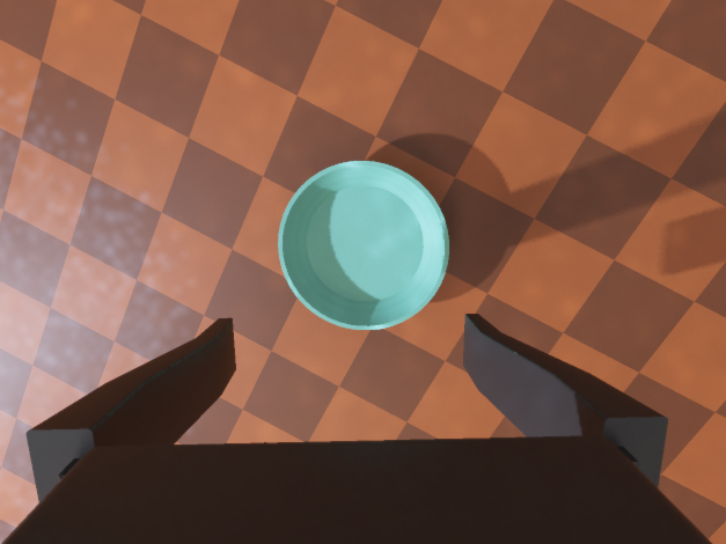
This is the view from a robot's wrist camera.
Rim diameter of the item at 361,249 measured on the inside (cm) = 7.2
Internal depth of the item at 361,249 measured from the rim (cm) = 1.0
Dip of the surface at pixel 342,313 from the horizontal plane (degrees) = 49
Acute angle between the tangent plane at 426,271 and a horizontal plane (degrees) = 46
